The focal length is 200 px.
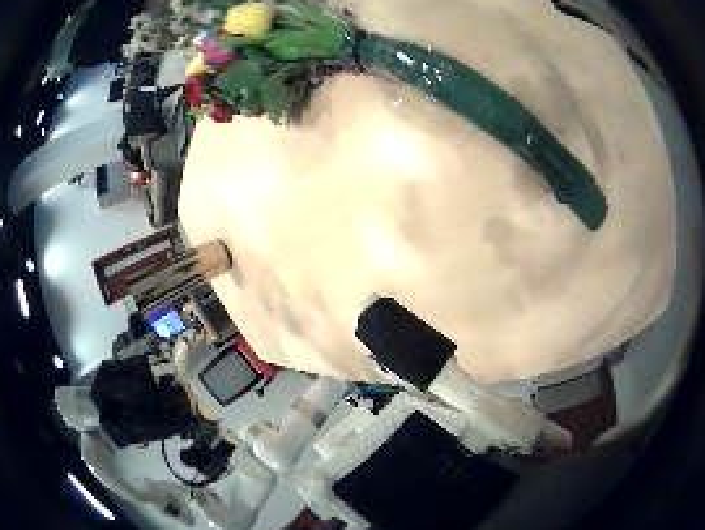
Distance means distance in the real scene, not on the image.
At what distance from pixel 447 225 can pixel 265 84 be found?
0.805 ft

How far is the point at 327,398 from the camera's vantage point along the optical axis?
1.661 feet

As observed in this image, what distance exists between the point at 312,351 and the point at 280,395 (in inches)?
86.34

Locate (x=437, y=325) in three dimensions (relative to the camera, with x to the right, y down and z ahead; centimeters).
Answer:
(12.1, 8.8, 27.2)

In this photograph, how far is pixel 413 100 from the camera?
6.43 inches

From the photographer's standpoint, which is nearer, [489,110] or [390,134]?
[489,110]

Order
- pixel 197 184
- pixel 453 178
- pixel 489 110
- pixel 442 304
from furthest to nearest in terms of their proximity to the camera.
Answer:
pixel 197 184, pixel 442 304, pixel 453 178, pixel 489 110

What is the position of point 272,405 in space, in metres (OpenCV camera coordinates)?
(-0.880, 1.632, 1.923)

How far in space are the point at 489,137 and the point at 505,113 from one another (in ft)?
0.120

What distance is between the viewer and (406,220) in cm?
23.1

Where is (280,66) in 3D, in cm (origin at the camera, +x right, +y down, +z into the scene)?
(-7.6, -21.0, 14.1)

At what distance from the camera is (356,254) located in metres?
0.289

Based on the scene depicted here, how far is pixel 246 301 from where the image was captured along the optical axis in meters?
0.582

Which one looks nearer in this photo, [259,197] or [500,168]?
[500,168]

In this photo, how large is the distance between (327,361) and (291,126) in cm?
49.8

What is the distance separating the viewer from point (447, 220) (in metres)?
0.207

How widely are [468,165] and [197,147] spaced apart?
25.58 inches

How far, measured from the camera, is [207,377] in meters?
1.449

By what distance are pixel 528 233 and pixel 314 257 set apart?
0.303 m

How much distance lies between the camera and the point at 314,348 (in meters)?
0.473

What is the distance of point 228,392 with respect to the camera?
1498mm

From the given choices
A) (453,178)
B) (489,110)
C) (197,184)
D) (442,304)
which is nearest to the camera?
(489,110)

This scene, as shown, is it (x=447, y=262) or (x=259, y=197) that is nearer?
(x=447, y=262)
